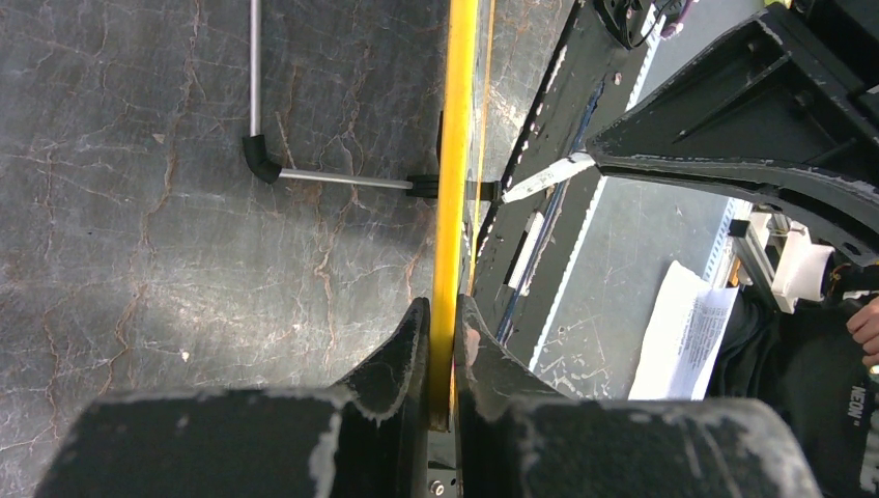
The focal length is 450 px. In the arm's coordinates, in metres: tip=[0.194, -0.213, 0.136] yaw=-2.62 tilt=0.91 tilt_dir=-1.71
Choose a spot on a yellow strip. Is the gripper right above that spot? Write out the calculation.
Yellow strip: pixel (444, 310)
Spot straight below the gripper: (295, 245)
Offset right in the picture ~ -0.023 m, after correcting for the viewing angle (in raw pixels, the point is right of the landing spot)
Offset up in the picture ~ 0.012 m, after correcting for the viewing angle (in raw pixels, the point is below the landing spot)
Picture right, in the arm's axes = (cos(yaw), sin(yaw)) = (cos(-2.62), sin(-2.62)) = (-0.867, -0.498)
Picture up, in the arm's axes = (-sin(yaw), cos(yaw)) = (0.498, -0.867)
Move = offset right * picture right + offset up * picture up = -0.023 * (-0.867, -0.498) + 0.012 * (0.498, -0.867) = (0.026, 0.001) m
Target = tip + move = (0.194, -0.213) + (0.026, 0.001) = (0.220, -0.212) m
Distance to move = sqrt(0.026**2 + 0.001**2) = 0.026 m
Lined up (within 0.02 m)? 0.026 >= 0.02, so no
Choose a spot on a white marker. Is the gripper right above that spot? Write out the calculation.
White marker: pixel (577, 161)
Spot straight below the gripper: (295, 245)
Offset right in the picture ~ 0.103 m
Offset up in the picture ~ 0.046 m
Picture right, in the arm's axes = (cos(yaw), sin(yaw)) = (cos(-2.62), sin(-2.62)) = (-0.867, -0.498)
Picture up, in the arm's axes = (-sin(yaw), cos(yaw)) = (0.498, -0.867)
Move = offset right * picture right + offset up * picture up = 0.103 * (-0.867, -0.498) + 0.046 * (0.498, -0.867) = (-0.066, -0.091) m
Target = tip + move = (0.194, -0.213) + (-0.066, -0.091) = (0.128, -0.304) m
Distance to move = sqrt((-0.066)**2 + (-0.091)**2) = 0.112 m
Lined up (within 0.02 m)? 0.112 >= 0.02, so no
